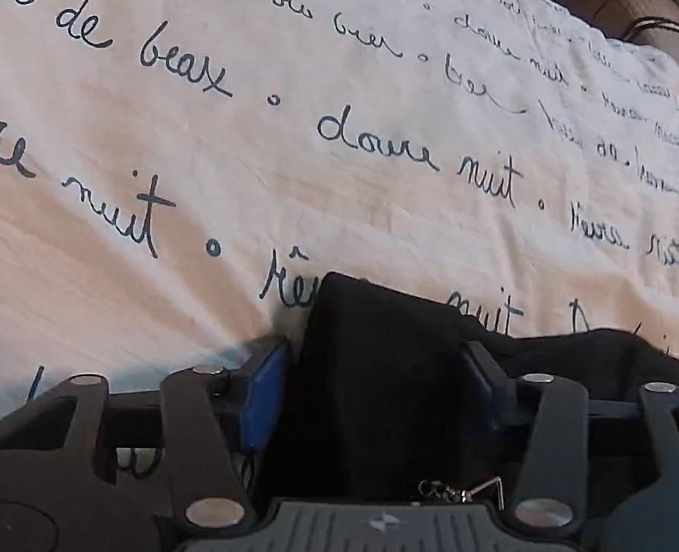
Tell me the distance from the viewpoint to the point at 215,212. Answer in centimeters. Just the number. 14.7
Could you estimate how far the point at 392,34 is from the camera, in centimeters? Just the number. 23.6
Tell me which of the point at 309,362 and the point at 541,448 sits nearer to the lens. point at 541,448
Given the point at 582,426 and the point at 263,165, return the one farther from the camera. point at 263,165
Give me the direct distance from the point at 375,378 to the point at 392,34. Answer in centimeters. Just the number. 16.7
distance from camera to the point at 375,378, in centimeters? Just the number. 13.7
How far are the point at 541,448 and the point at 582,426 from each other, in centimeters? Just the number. 1.1
